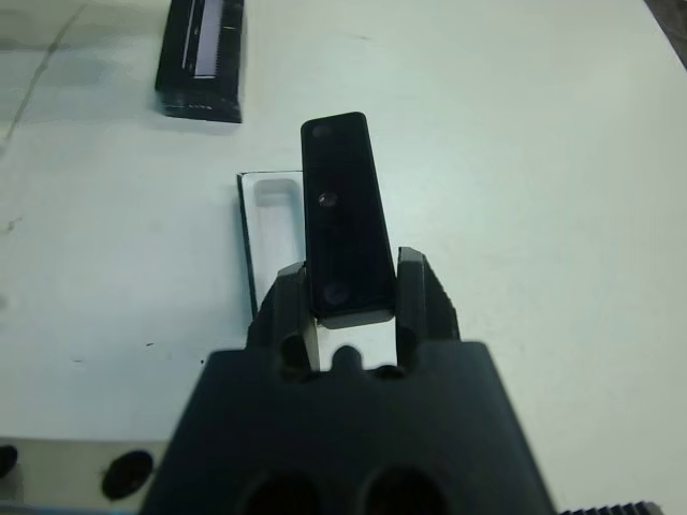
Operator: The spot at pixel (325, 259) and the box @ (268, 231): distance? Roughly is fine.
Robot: 121 mm
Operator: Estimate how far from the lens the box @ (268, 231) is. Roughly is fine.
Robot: 221 mm
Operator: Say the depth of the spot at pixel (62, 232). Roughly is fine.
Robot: 196 mm
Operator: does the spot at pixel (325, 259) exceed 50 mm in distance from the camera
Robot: yes
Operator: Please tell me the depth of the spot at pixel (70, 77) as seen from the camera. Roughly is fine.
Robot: 226 mm
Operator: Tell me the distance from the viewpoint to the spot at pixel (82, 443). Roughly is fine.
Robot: 166 mm
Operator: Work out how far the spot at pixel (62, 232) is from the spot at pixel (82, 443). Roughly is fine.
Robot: 126 mm
